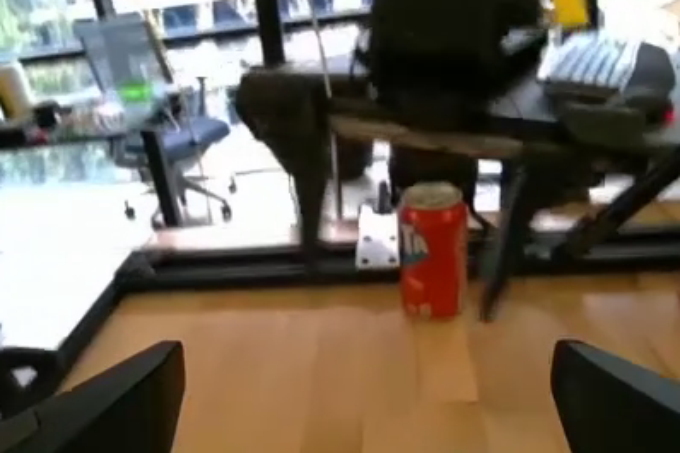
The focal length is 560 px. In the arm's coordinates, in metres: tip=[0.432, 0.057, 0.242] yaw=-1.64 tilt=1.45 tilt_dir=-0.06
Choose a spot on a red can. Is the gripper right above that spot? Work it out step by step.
Red can: pixel (431, 209)
Spot straight below the gripper: below the picture
Offset right in the picture ≈ 0.084 m
Offset up in the picture ≈ 0.370 m
Picture right, in the arm's axes = (cos(yaw), sin(yaw)) = (cos(-1.64), sin(-1.64)) = (-0.069, -0.998)
Picture up, in the arm's axes = (-sin(yaw), cos(yaw)) = (0.998, -0.069)
Move = offset right * picture right + offset up * picture up = 0.084 * (-0.069, -0.998) + 0.370 * (0.998, -0.069) = (0.363, -0.109) m
Goal = tip + move = (0.432, 0.057) + (0.363, -0.109) = (0.795, -0.052) m
Length of the move = sqrt(0.363^2 + (-0.109)^2) = 0.379 m
Lined up (within 0.02 m)? 0.379 >= 0.02, so no
